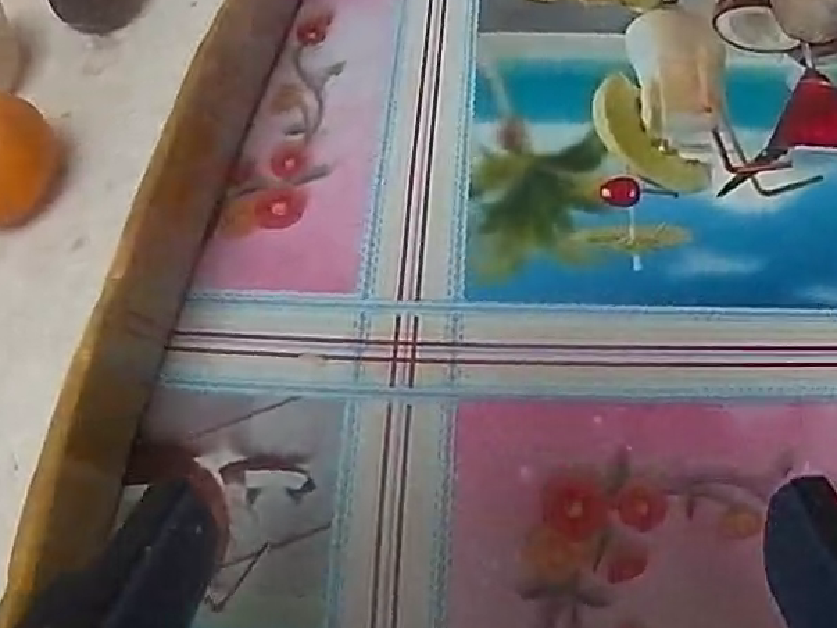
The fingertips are 1 in off the table.
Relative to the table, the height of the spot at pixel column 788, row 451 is 0 in.
